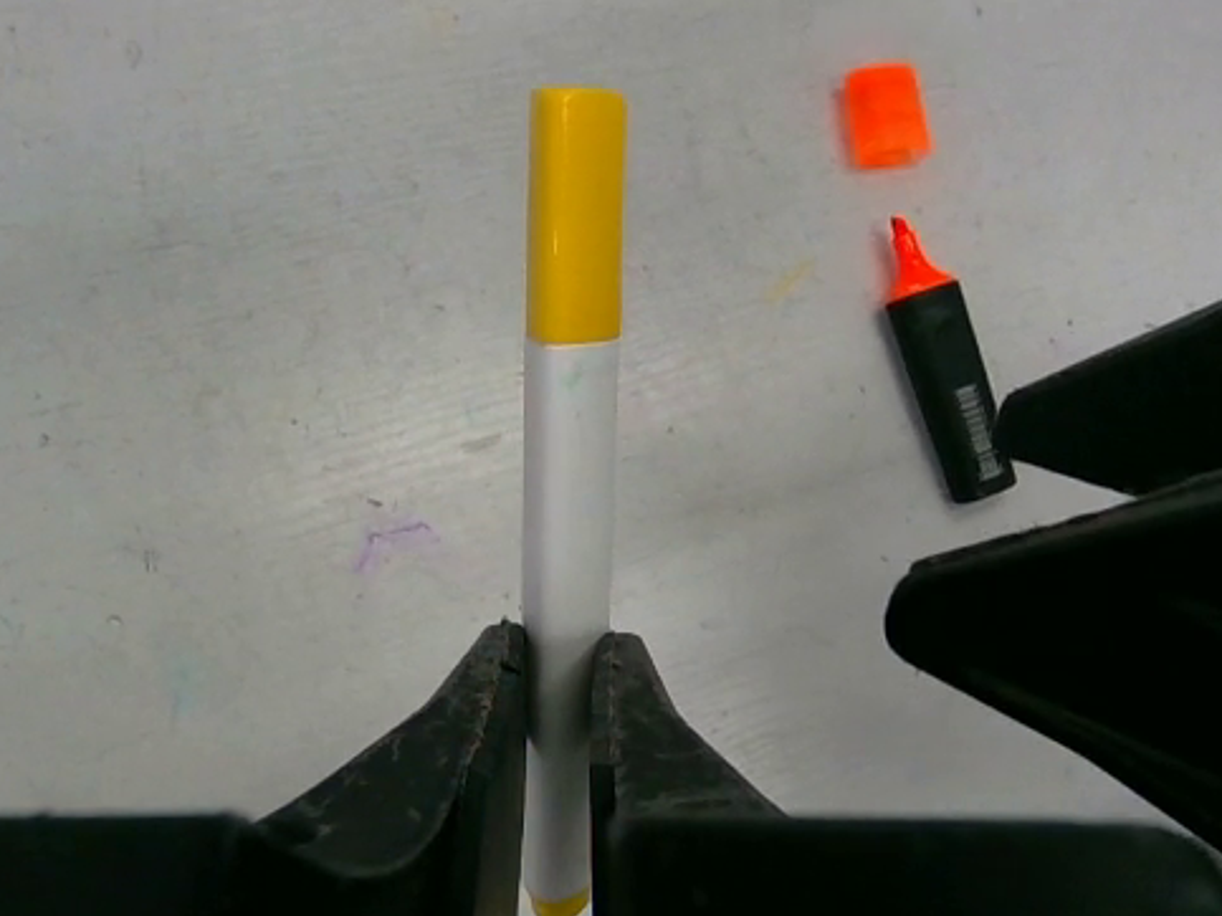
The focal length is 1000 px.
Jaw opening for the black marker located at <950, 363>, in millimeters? 26
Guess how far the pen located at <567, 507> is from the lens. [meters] 0.132
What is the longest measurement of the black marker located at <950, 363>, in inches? 3.9
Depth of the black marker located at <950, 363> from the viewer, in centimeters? 33.3
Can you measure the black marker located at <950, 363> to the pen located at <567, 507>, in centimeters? 24.2
